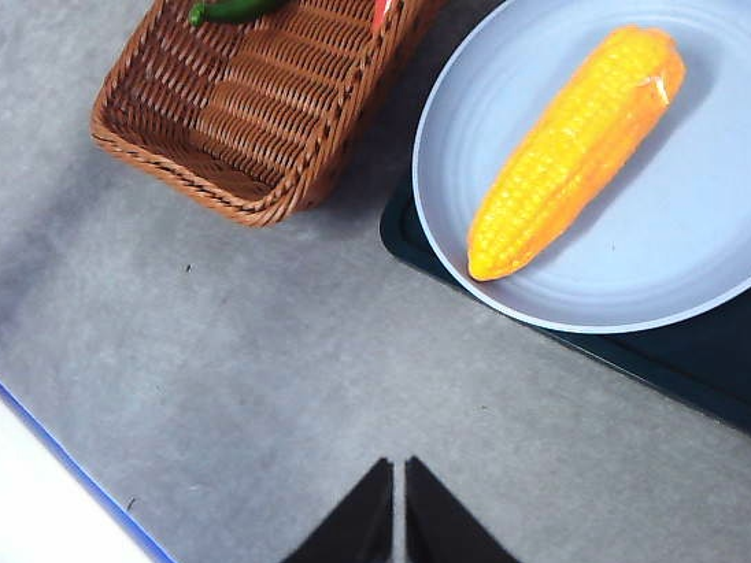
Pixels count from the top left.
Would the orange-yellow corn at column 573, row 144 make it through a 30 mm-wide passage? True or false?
false
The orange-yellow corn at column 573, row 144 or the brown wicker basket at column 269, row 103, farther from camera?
brown wicker basket
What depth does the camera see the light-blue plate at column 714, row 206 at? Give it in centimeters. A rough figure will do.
29
